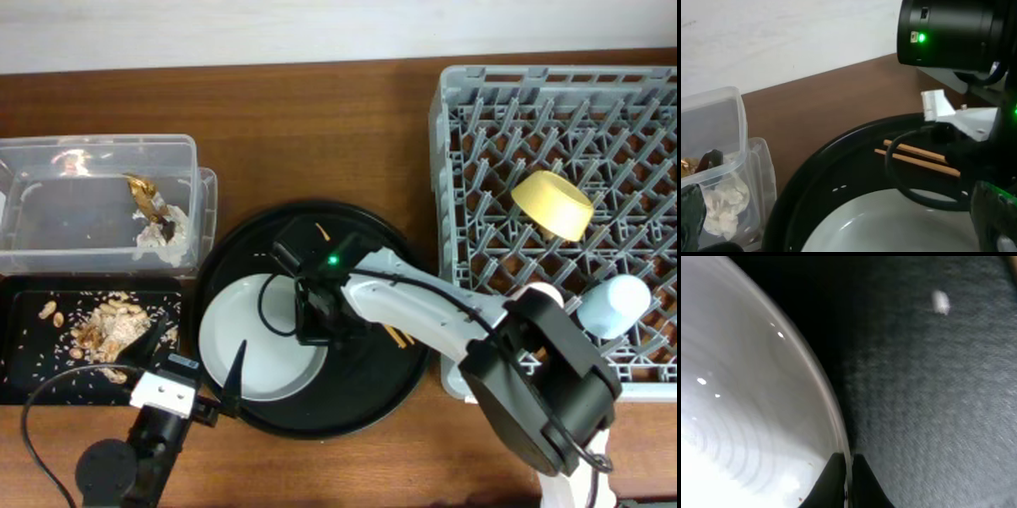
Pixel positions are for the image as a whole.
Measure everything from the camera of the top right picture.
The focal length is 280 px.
1. Relative move from jaws to the plate near x=906, y=222?
6.9 cm to the right, then 16.0 cm down, then 12.3 cm forward
